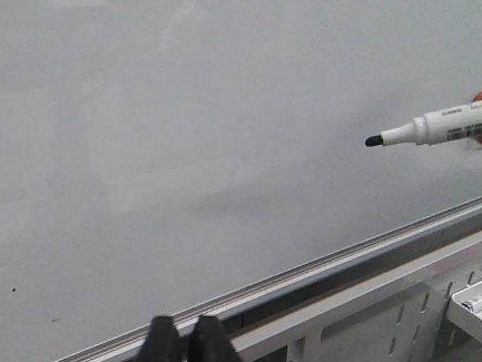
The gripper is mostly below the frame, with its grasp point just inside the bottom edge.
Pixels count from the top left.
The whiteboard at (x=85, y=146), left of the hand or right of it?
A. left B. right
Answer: A. left
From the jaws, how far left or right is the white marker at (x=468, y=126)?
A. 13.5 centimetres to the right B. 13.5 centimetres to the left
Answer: A. 13.5 centimetres to the right
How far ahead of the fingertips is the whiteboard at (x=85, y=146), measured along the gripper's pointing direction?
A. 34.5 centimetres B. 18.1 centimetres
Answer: B. 18.1 centimetres
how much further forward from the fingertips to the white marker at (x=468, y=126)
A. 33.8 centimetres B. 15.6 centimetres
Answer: B. 15.6 centimetres
